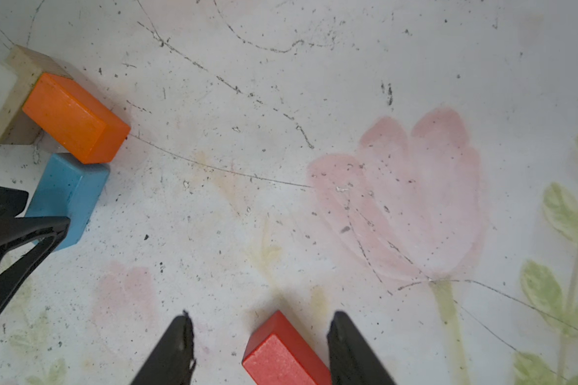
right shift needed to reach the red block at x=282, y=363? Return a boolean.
true

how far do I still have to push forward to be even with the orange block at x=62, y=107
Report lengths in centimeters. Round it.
Still 14 centimeters.

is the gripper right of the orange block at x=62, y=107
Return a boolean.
true

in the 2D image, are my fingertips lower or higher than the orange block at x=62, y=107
The fingertips are lower in the 2D image.

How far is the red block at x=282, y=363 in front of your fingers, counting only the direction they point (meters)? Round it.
Approx. 0.06 meters.

